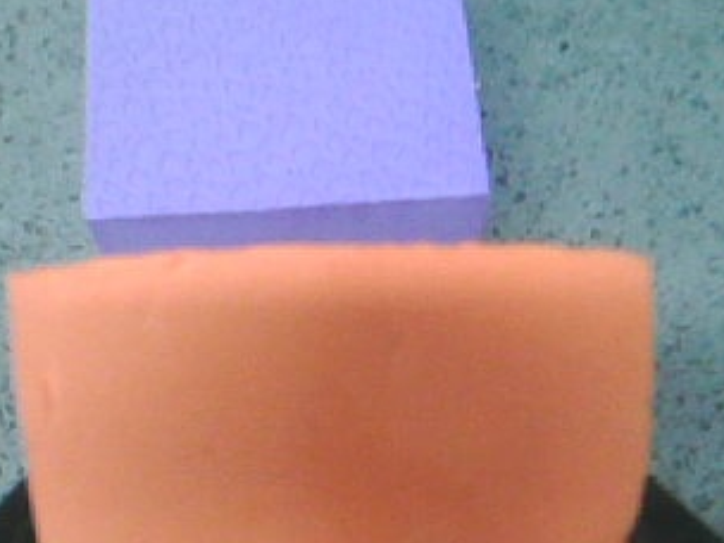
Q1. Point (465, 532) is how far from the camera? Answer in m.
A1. 0.099

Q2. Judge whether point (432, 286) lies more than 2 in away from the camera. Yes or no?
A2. Yes.

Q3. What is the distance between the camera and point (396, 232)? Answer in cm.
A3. 17.7

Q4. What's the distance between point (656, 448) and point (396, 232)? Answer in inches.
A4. 2.9

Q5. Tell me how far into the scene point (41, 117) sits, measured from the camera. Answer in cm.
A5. 24.6

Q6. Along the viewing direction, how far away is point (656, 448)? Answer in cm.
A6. 21.6

